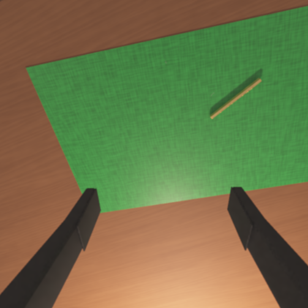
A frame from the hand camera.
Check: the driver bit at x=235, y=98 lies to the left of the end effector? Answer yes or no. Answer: No
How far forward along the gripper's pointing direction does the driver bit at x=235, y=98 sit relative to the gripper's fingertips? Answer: About 134 mm, forward only.
